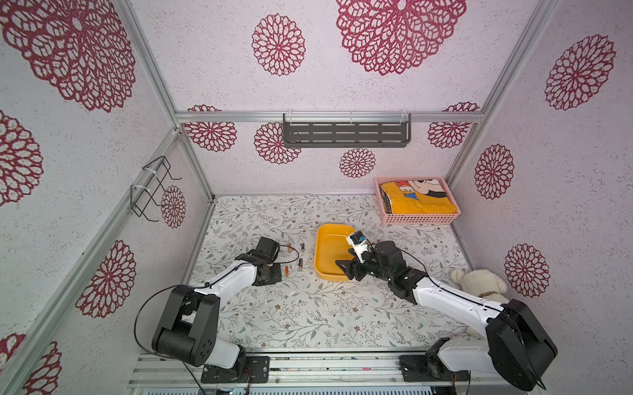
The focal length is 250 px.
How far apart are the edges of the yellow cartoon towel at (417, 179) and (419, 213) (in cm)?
20.7
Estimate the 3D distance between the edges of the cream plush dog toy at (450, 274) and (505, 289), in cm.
17.0
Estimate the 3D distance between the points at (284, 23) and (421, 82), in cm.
50.0
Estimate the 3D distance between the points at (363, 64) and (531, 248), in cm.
81.2
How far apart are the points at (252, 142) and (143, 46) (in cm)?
44.8
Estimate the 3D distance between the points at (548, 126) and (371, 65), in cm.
56.3
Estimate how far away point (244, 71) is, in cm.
84.3
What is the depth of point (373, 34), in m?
0.765
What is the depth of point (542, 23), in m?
0.719
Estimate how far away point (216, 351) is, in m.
0.546
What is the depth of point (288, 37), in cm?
76.9
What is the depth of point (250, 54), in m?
0.804
